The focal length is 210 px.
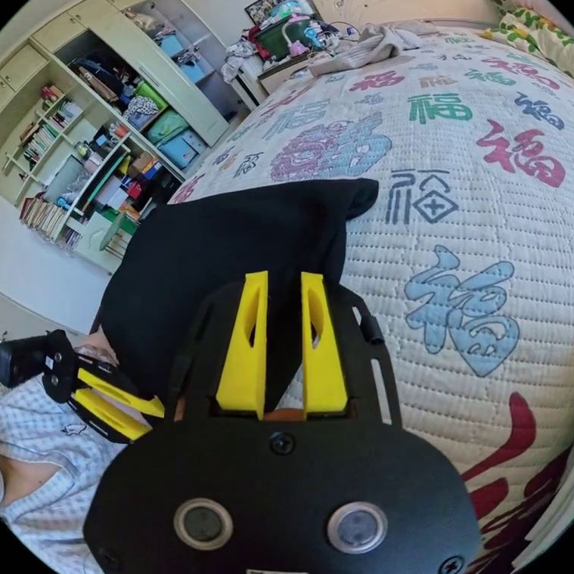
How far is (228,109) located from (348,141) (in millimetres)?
2822

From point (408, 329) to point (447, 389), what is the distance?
0.047 m

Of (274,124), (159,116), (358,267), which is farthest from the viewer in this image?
(159,116)

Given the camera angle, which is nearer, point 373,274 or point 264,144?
point 373,274

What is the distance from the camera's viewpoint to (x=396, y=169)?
0.181 metres

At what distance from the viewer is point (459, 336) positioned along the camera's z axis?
0.106 meters

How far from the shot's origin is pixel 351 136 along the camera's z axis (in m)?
0.246

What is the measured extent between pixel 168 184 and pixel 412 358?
7.351 feet

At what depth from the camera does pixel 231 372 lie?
2.68 inches

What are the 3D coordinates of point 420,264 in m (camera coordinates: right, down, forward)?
(0.097, -0.016, 0.138)

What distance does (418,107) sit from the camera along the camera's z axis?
0.202 metres

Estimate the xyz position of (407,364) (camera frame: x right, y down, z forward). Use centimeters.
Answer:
(7.7, 5.0, 11.9)

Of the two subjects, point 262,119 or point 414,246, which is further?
point 262,119

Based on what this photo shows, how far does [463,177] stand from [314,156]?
0.194m

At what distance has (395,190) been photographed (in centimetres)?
17.4

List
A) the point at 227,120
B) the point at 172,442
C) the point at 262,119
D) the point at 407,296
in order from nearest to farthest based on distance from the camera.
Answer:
the point at 172,442
the point at 407,296
the point at 262,119
the point at 227,120

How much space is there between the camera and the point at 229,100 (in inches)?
77.44

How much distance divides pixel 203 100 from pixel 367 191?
256.4cm

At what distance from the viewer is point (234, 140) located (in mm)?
551

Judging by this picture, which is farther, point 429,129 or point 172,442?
point 429,129

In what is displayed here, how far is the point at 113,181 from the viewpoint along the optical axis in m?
1.557

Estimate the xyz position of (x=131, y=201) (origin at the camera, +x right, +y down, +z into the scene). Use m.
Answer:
(-1.665, -0.899, 1.807)

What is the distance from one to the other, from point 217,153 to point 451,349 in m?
0.709
